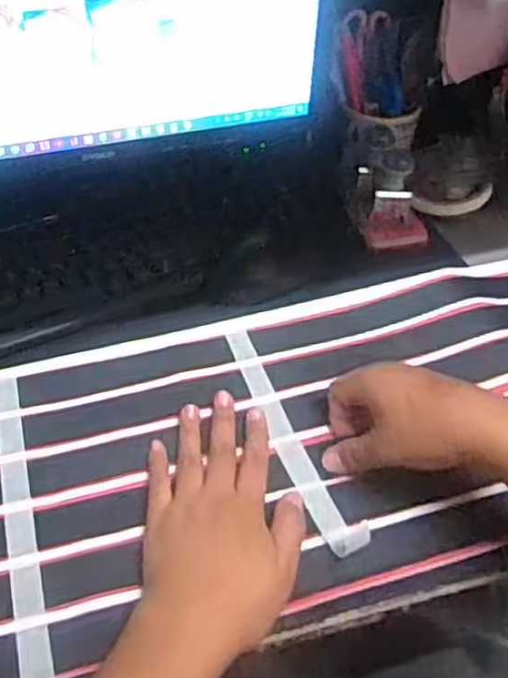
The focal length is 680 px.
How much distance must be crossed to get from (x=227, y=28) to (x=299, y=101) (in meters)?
0.103

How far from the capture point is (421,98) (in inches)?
25.48

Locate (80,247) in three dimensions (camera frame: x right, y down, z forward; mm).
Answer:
(-151, -79, 577)

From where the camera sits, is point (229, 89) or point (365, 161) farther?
point (365, 161)

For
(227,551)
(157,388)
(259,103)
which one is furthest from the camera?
(259,103)

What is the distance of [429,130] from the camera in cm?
65.8

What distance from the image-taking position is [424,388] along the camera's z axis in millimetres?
457

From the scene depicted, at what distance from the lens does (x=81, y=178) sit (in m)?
0.575

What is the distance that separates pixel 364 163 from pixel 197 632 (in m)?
0.436

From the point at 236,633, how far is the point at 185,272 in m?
0.282

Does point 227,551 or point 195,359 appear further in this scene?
point 195,359

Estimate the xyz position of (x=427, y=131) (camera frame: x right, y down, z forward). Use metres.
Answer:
(0.166, -0.201, 0.658)

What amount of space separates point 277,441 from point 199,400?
2.65 inches

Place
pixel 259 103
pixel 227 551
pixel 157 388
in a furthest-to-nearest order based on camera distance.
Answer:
pixel 259 103 > pixel 157 388 > pixel 227 551

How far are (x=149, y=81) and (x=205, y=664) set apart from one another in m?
0.414

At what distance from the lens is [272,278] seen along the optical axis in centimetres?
62.3

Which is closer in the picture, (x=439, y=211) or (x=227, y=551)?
(x=227, y=551)

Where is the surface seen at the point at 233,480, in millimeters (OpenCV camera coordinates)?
(-17, 88, 484)

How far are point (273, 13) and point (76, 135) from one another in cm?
20.4

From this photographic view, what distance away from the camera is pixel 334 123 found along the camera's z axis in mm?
645

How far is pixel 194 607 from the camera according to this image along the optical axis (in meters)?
0.412

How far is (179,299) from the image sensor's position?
59.4 centimetres

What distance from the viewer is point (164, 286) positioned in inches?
23.24
